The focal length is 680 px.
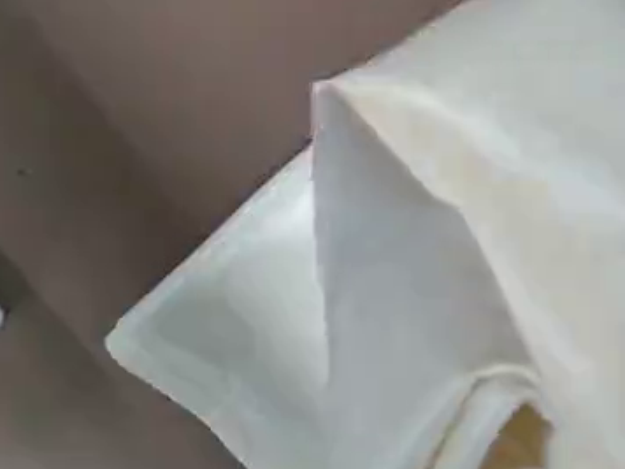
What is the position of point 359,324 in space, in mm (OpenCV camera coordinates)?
(12, 23, 177)

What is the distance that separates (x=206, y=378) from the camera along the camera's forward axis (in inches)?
18.55

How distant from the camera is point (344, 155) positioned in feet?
0.89

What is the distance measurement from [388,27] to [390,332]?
0.22 m

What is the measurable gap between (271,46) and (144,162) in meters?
0.12

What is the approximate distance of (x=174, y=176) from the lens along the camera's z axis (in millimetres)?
431

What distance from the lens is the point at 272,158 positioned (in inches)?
15.69

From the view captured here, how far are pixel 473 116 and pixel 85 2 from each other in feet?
0.78

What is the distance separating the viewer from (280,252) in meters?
0.41

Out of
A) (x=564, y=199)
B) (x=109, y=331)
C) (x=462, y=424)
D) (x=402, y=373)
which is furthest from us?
(x=109, y=331)

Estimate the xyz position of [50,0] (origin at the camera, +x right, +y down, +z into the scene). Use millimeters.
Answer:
(-148, -134, 421)

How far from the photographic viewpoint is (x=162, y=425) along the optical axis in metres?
0.52

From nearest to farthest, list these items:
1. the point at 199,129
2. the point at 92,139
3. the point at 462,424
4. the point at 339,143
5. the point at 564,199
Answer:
the point at 462,424 < the point at 339,143 < the point at 564,199 < the point at 199,129 < the point at 92,139

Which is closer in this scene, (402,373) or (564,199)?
(402,373)

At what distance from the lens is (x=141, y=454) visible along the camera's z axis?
54.3cm

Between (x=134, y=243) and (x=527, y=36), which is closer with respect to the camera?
(x=527, y=36)

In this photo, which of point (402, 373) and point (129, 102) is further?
point (129, 102)

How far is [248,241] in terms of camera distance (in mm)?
414

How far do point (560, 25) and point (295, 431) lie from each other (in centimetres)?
30.5

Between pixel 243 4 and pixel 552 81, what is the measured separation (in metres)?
0.17

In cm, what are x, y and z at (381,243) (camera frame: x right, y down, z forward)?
(2.1, 0.3, 20.5)

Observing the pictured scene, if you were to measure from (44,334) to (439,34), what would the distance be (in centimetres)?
36.8

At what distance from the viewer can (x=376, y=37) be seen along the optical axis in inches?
13.73
